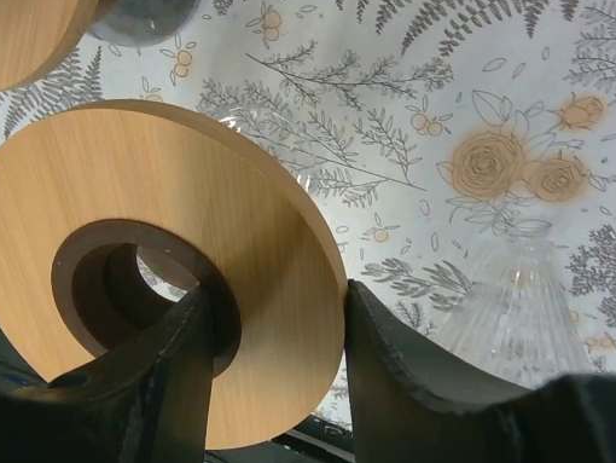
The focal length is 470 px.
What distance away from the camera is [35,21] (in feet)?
0.512

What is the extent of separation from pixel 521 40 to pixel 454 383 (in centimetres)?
24.7

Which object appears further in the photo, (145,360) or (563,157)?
(563,157)

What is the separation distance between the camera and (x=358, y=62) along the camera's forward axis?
0.279m

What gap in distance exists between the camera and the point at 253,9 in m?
0.277

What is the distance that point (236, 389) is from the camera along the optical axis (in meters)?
0.147

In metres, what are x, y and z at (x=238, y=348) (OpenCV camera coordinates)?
(-0.021, 0.035, 0.139)

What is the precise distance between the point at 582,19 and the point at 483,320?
0.189 meters

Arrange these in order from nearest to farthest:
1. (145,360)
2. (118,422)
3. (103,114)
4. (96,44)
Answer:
(118,422) < (145,360) < (103,114) < (96,44)

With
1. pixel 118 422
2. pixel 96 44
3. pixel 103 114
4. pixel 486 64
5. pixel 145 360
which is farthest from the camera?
pixel 96 44

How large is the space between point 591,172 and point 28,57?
291 mm

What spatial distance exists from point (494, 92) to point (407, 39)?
0.058m

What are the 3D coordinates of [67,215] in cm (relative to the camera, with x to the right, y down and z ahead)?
(-6.7, -0.4, 12.8)

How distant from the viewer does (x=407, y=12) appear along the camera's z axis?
26.5 cm

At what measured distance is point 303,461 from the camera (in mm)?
406

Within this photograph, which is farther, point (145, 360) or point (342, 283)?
point (342, 283)

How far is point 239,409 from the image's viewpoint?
0.151 m

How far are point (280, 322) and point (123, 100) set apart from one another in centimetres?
7.3

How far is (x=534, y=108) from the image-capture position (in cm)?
27.3

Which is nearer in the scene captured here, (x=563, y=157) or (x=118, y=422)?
(x=118, y=422)

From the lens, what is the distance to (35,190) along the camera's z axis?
0.413 ft

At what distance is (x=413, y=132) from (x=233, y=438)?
205mm

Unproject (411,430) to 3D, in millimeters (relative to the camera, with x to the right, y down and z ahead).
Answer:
(16, 30, 72)
